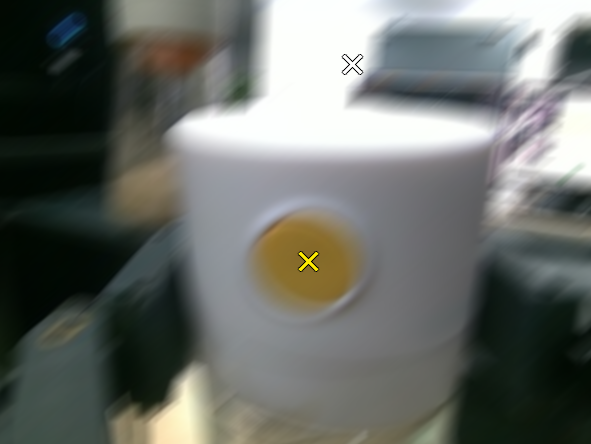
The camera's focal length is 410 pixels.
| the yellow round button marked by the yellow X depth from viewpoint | 0.2ft |
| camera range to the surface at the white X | 11.6ft |
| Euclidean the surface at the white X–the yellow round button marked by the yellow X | 12.3ft |
